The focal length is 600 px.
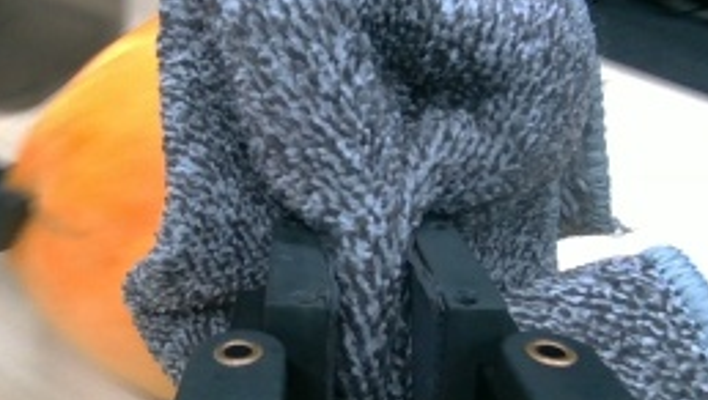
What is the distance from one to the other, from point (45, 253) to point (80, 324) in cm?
2.7

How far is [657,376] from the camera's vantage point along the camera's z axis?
0.289 ft

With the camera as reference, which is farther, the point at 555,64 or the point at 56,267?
the point at 56,267

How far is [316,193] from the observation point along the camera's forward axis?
3.43 inches

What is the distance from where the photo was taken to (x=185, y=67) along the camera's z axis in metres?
0.090

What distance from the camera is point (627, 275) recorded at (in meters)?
0.097

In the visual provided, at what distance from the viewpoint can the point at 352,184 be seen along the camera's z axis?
0.286 feet

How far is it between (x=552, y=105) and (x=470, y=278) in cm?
3.3

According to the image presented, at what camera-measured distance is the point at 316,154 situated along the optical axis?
0.284 feet

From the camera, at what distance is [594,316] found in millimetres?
94

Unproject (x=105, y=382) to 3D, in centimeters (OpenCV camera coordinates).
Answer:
(-9.8, 7.2, 22.5)

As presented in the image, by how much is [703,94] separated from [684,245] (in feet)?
5.402

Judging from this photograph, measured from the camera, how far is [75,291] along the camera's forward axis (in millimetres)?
190

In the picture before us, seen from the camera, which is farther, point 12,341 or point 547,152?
point 12,341

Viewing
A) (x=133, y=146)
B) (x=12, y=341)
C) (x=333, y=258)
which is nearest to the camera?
(x=333, y=258)

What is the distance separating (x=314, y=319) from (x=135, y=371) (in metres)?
0.156

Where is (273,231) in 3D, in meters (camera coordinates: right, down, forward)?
(-0.012, 0.005, 0.090)

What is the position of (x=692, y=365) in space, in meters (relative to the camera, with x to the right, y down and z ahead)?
(0.048, 0.024, 0.088)

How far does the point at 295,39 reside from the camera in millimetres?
85

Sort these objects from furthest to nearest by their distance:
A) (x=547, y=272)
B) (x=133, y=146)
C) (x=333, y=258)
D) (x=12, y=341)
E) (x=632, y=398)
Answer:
(x=12, y=341), (x=133, y=146), (x=547, y=272), (x=333, y=258), (x=632, y=398)

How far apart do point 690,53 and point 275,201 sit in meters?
2.143

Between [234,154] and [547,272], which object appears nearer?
[234,154]

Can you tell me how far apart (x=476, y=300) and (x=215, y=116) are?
1.84 inches
